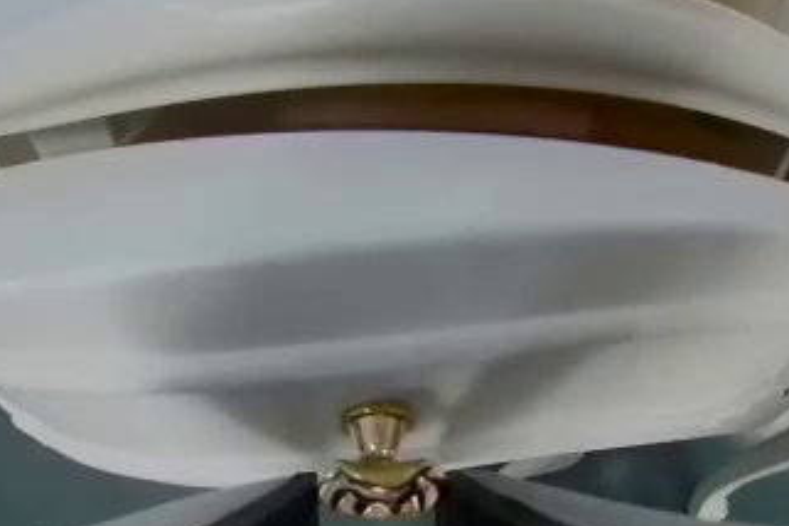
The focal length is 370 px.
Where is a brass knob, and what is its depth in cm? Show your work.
Position in the image: (372, 485)
Endpoints: (371, 517), (406, 407)
Apparent span = √((406 - 371)² + (517 - 407)²) = 115 px
Real span ≈ 3.0 cm
Distance from the camera = focal length · real span / apparent span = 370 · 3.0 / 115 = 9.7 cm
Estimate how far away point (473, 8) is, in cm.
6.8
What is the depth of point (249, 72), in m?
0.08
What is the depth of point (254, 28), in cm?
7.0
